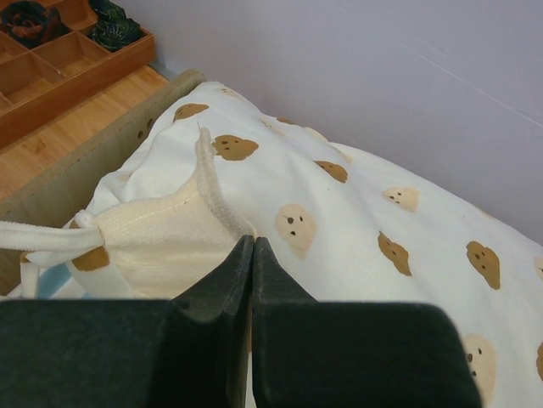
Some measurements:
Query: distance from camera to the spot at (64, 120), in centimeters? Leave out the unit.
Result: 50.8
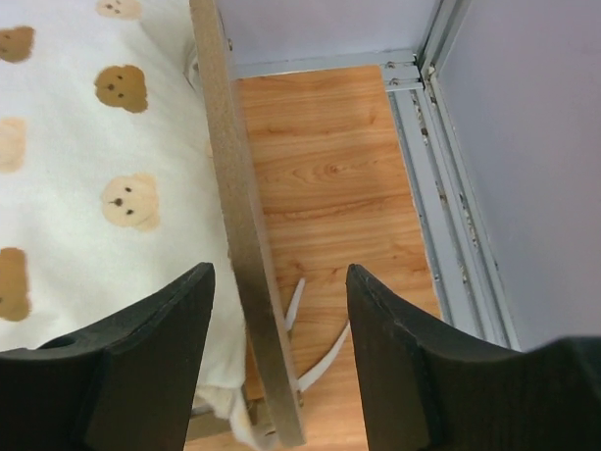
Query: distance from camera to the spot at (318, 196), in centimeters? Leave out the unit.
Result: 44.0
